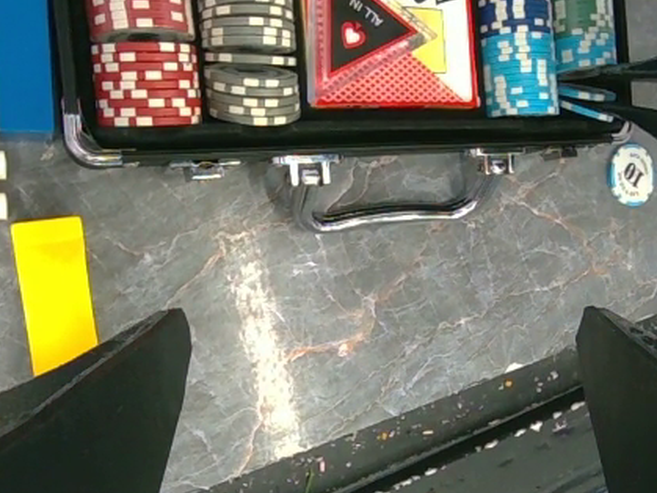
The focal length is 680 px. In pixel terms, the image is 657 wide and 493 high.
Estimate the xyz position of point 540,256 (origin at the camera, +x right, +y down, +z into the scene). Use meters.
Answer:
(0.126, 0.006, 0.393)

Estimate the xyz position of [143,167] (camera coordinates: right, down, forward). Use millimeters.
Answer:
(-80, -35, 306)

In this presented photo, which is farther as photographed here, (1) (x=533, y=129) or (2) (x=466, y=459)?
(2) (x=466, y=459)

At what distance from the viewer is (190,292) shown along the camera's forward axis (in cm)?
31.5

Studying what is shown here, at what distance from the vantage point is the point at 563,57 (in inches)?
13.87

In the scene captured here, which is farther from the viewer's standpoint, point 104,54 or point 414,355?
point 414,355

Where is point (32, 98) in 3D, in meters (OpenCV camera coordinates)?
(-0.108, -0.055, 0.260)

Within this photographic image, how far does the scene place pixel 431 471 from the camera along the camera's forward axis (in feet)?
1.200

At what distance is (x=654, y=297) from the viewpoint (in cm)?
43.2

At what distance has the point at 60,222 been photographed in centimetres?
27.1

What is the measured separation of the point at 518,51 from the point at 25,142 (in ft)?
0.749

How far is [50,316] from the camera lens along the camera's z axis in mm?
285

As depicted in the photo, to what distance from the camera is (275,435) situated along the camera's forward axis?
0.331m

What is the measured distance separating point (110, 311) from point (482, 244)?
0.646ft

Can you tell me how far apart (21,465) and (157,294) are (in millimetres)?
228

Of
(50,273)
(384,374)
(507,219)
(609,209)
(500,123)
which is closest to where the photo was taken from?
(50,273)

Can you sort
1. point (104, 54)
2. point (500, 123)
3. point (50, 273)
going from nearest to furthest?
point (104, 54)
point (50, 273)
point (500, 123)

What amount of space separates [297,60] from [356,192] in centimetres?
7.6

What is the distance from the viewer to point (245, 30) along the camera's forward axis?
0.275m

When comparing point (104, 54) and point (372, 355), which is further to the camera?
point (372, 355)

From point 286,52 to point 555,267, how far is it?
0.687 ft

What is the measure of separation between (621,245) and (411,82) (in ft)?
0.629

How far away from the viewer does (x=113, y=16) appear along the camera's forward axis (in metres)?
0.259
